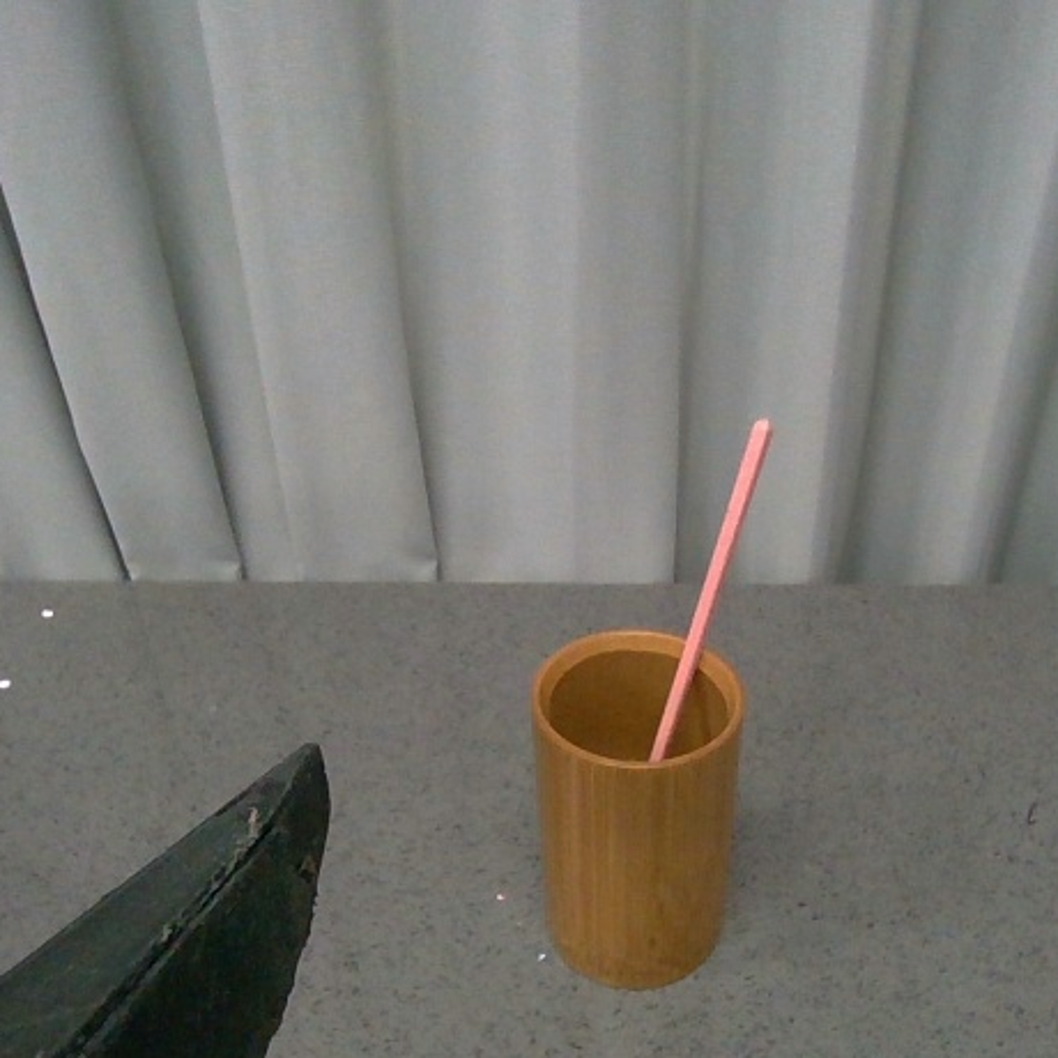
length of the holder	14.9 cm
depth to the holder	33.2 cm
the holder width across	7.5 cm
